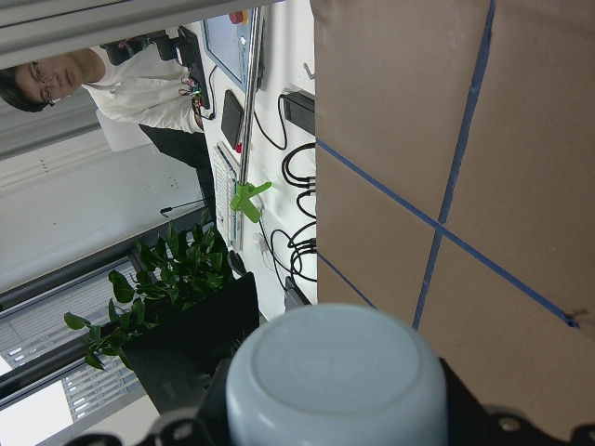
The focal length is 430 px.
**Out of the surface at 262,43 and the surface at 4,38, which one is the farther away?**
the surface at 262,43

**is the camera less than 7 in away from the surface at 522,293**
no

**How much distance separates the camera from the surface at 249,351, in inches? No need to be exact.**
5 in

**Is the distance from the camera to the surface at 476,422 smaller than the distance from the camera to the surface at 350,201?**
yes

